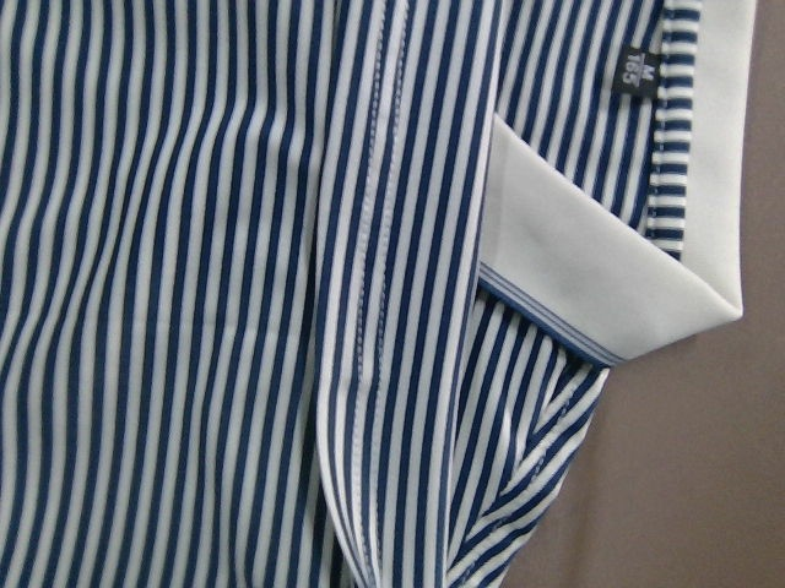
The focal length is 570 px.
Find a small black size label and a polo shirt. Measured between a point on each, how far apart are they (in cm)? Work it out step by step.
Small black size label: at (635, 79), depth ~ 17.4 cm
Polo shirt: at (336, 254), depth ~ 16.2 cm
Offset in the image plane ~ 10.6 cm
Depth offset = 17.4 - 16.2 = 1.2 cm
Total distance = sqrt(offset in the image plane**2 + depth offset**2) = sqrt(10.6**2 + 1.2**2) = 10.7 cm
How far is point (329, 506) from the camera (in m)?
0.159
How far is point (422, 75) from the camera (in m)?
0.161
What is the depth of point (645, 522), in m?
0.183
